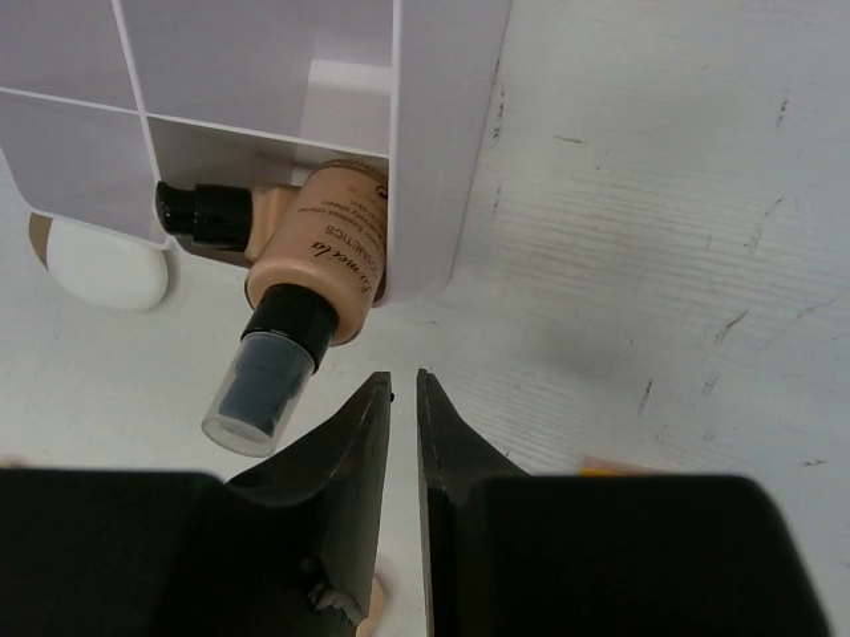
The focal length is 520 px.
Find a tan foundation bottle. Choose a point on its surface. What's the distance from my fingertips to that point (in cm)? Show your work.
Where the fingertips would meet: pixel (403, 384), depth: about 14.9 cm
Tan foundation bottle: pixel (314, 279), depth: about 14.2 cm
Forward = object depth - fingertip depth = 14.2 - 14.9 = -0.7 cm
Right of the fingertips: about -2.4 cm
Down from the fingertips: about -2.9 cm
Distance = sqrt(forward^2 + right^2 + down^2) = sqrt((-0.7)^2 + (-2.4)^2 + (-2.9)^2) = 3.8 cm
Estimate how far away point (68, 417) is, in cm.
34.5
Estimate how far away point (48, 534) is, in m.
0.031
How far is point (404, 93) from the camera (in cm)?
14.1
